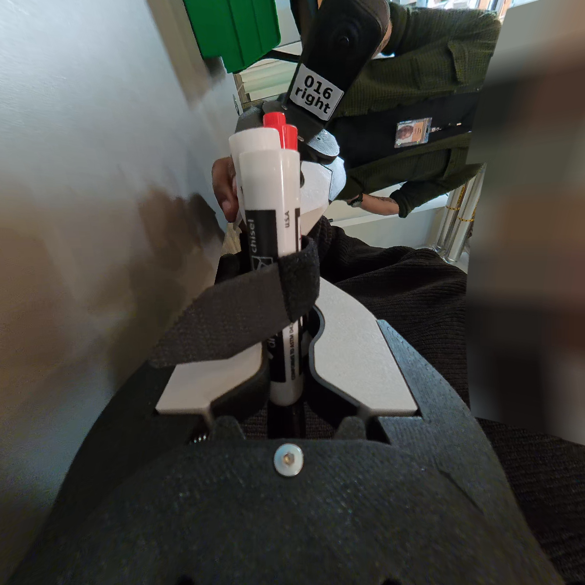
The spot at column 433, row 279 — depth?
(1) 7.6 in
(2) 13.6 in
2
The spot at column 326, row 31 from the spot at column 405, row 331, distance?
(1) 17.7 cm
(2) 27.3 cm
2
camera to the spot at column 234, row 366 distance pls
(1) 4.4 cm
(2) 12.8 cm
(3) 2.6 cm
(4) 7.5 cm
4
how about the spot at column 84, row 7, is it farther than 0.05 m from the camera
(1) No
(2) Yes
2
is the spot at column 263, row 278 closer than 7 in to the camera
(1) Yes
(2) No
1
